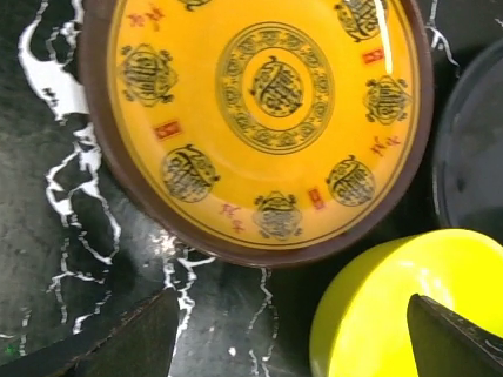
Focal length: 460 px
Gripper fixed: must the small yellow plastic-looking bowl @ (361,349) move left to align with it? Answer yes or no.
Yes.
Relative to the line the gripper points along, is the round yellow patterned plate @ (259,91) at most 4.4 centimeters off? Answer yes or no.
Yes.
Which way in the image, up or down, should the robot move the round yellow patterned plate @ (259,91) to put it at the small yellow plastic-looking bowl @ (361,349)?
Down.
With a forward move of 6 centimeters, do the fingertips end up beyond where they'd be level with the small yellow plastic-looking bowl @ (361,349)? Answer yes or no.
Yes.
